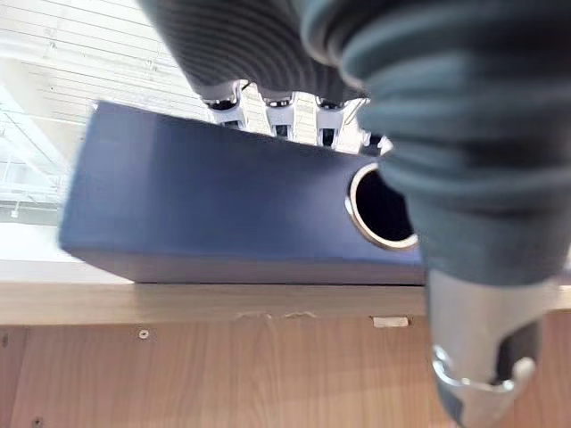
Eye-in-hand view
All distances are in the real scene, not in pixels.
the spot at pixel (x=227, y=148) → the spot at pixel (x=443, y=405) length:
113 millimeters
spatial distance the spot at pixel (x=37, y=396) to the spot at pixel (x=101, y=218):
344 millimeters
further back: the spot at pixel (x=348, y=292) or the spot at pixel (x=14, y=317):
the spot at pixel (x=348, y=292)
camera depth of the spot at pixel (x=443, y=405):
91 millimeters
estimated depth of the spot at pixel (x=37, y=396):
287 millimeters
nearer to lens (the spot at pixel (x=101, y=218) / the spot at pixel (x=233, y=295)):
the spot at pixel (x=101, y=218)
